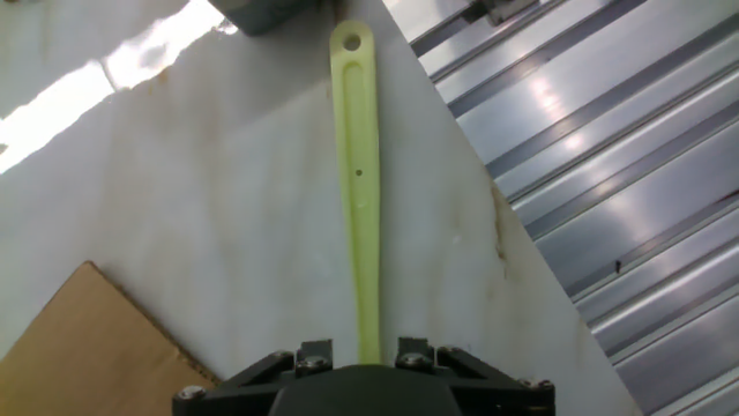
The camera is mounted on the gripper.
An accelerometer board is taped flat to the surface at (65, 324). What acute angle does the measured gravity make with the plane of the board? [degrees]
90
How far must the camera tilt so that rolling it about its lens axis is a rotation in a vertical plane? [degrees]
85
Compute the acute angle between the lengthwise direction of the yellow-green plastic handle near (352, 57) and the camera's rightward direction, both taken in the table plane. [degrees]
86
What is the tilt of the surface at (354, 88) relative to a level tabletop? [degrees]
2
